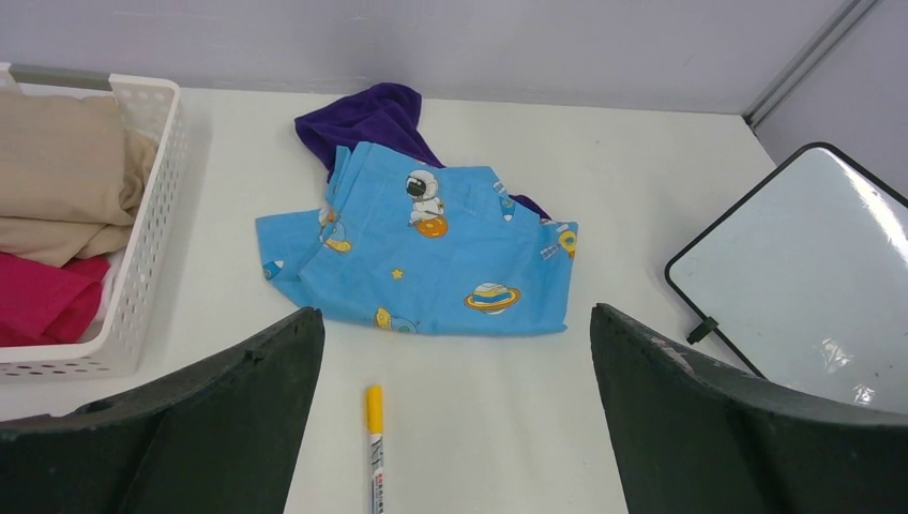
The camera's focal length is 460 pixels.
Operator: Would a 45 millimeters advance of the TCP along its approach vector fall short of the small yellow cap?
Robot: Yes.
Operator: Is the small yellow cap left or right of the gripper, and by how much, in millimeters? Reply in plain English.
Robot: Just about 76 millimeters left.
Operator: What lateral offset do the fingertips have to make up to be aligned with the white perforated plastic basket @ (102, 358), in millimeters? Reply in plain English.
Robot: 264 millimeters left to line up with the white perforated plastic basket.
